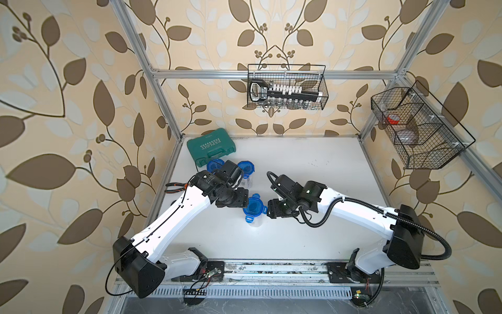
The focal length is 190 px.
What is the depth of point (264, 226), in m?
0.88
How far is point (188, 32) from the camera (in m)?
0.82
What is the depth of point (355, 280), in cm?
72.1
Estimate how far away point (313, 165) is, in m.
1.10
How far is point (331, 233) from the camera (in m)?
0.83
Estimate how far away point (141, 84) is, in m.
0.90
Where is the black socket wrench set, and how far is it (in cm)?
(272, 95), 87.3 cm
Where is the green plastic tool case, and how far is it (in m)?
(217, 144), 1.132 m
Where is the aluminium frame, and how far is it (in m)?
(156, 77), 0.952 m
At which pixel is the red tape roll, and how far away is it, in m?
(393, 119), 0.827 m
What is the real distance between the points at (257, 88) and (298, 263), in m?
0.76
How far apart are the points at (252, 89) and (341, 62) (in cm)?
44.5
